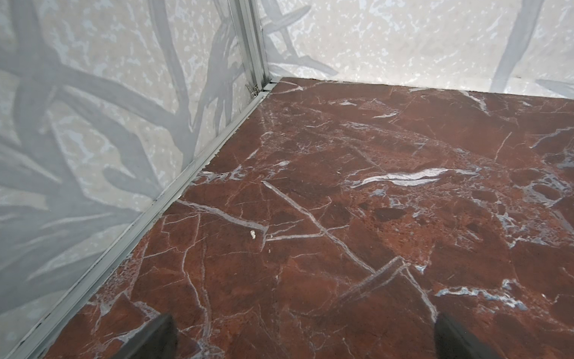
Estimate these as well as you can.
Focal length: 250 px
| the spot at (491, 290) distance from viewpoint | 16.4 centimetres |
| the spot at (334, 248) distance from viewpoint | 20.6 centimetres |
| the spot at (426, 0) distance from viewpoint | 33.3 centimetres |
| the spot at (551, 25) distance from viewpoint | 29.4 centimetres |
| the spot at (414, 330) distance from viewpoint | 15.6 centimetres |
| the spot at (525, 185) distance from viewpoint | 21.8 centimetres |
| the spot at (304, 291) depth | 18.6 centimetres |
